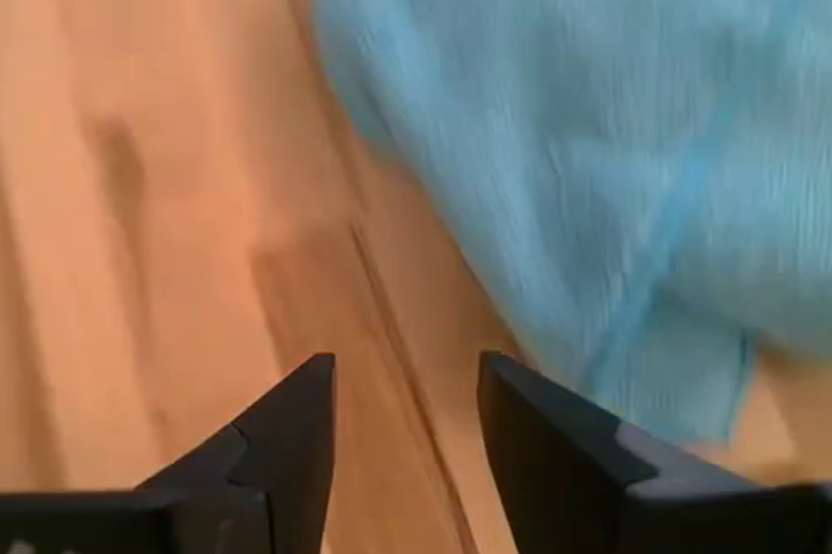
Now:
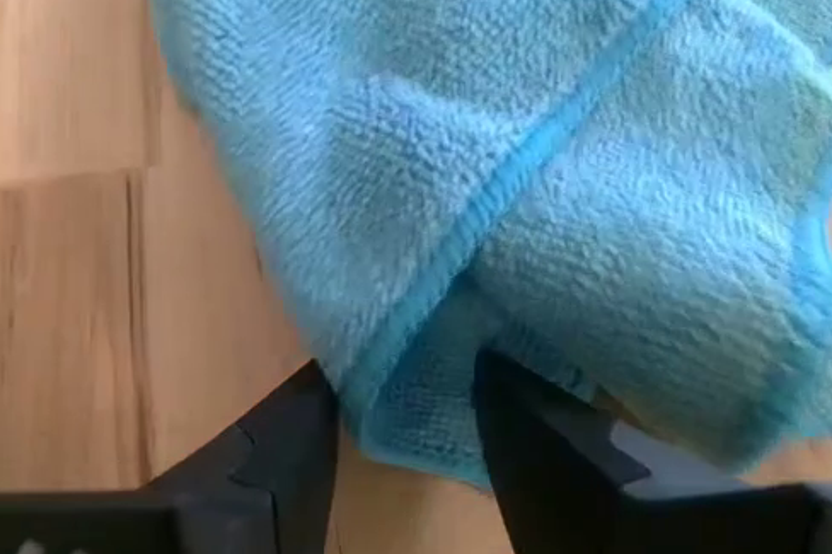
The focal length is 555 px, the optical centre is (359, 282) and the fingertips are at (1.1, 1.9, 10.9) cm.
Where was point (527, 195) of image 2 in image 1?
[689, 209]
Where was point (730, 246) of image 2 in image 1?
out of view
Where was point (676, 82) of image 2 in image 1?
[799, 86]
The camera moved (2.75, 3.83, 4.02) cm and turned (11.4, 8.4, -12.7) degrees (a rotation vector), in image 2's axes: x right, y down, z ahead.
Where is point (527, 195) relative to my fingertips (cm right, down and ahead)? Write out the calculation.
Match in image 1: (689, 209)
Lens distortion: small
Without the rotation = (689, 209) rotated by (-11.4, -8.4, 12.7) degrees = (584, 381)
Shift in y = 381 − 195 = 186 px
Pixels from centre = 381 − 282 = 99 px
Depth = (focal length × move down − pixels from centre × move ahead) ÷ shift = (555 × 3.83 − 99 × 4.02) ÷ 186 = (2125.65 − 397.98) ÷ 186 = 1727.67 ÷ 186 = 9.3 cm
Right of the camera = (x − centre x) × depth ÷ focal length = (527 − 359) × 9.3 ÷ 555 = 2.8 cm
Down from the camera = (y − centre y) × depth ÷ focal length = (195 − 282) × 9.3 ÷ 555 = -1.5 cm
Offset = (right, down, depth) − fingertips = (2.8, -1.5, 9.3) − (1.1, 1.9, 10.9) = (1.7, -3.4, -1.6) cm
Between the fingers? no
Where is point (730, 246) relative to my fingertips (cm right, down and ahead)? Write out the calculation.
Match in image 1: out of view, so can't triangulate
Depth by eye ≈ 9.4 cm
Right of the camera = (x − centre x) × depth ÷ focal length = (730 − 359) × 9.4 ÷ 555 = 6.3 cm
Down from the camera = (y − centre y) × depth ÷ focal length = (246 − 282) × 9.4 ÷ 555 = -0.6 cm
Offset = (right, down, depth) − fingertips = (6.3, -0.6, 9.4) − (1.1, 1.9, 10.9) = (5.2, -2.5, -1.5) cm
Between the fingers? no
